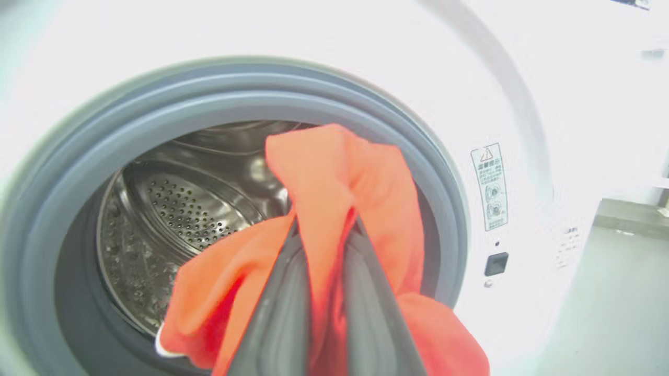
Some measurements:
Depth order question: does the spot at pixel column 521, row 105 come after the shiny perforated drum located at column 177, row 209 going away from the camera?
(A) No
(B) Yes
(A)
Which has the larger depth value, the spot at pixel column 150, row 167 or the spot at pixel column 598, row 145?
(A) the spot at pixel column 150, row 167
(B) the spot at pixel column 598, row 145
(A)
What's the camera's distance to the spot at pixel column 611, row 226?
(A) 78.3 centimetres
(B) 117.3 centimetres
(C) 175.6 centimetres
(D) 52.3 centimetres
(B)
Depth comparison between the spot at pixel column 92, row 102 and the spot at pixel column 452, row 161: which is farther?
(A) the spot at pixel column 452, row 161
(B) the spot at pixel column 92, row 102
(A)
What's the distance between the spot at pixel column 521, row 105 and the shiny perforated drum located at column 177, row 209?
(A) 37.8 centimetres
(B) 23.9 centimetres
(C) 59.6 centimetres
(C)
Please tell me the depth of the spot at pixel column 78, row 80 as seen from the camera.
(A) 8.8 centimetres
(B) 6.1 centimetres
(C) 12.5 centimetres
(C)
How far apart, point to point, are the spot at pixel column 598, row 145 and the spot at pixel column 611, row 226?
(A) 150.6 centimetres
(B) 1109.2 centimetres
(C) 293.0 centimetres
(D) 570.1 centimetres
(A)
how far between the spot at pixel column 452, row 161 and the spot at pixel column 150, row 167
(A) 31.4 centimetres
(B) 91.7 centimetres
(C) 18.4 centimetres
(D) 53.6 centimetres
(D)
